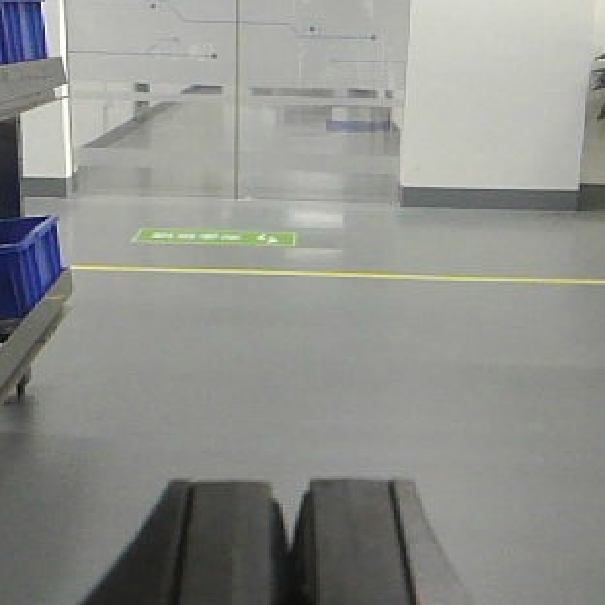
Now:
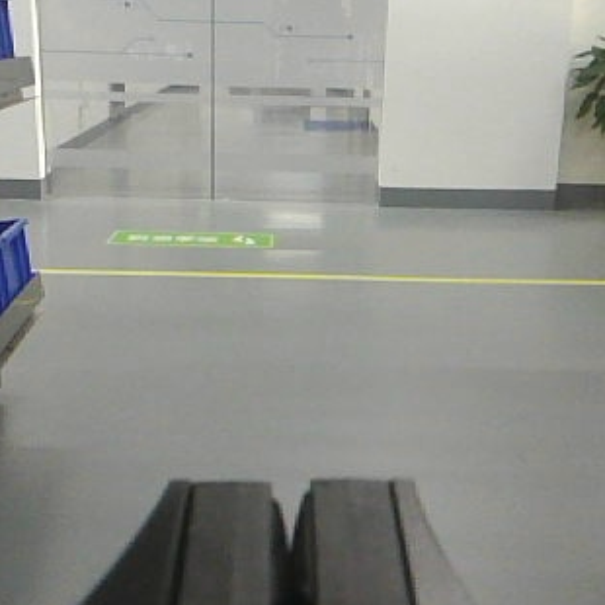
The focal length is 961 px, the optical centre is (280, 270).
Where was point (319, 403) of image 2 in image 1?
[341, 397]
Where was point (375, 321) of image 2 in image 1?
[397, 318]
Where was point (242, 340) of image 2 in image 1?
[266, 336]
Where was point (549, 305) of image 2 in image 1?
[570, 304]
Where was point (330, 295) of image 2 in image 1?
[353, 293]
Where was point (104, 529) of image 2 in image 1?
[133, 516]
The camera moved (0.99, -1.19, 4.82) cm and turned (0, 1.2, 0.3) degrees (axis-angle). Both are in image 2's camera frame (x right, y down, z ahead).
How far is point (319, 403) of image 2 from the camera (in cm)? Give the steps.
In image 1: (341, 397)
Lens distortion: small
With the camera's turn undone = (341, 397) rotated by (0, -1.2, -0.3) degrees = (321, 397)
Disparity in y = 397 − 403 = -6 px, too small to triangulate
Depth ≈ 251.8 cm
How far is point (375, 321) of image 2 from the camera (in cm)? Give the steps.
In image 1: (397, 318)
Lens distortion: small
With the camera's turn undone = (397, 318) rotated by (0, -1.2, -0.3) degrees = (377, 317)
Disparity in y = 317 − 321 = -4 px, too small to triangulate
Depth ≈ 319.5 cm
